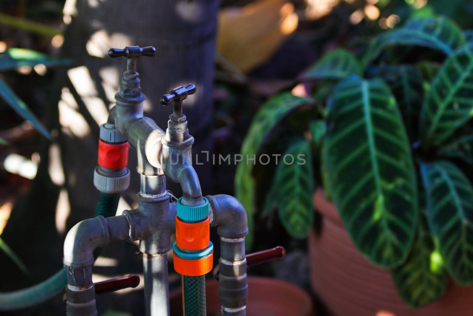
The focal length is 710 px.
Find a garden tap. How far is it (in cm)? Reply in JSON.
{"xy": [129, 87], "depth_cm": 78.0}
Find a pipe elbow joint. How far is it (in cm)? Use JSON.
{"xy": [85, 241], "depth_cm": 72.4}
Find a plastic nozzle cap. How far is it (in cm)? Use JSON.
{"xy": [192, 211], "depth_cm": 68.4}
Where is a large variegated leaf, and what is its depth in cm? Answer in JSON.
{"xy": [371, 170], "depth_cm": 109.1}
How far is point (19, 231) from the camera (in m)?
1.232
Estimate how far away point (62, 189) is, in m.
1.186
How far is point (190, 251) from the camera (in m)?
0.698
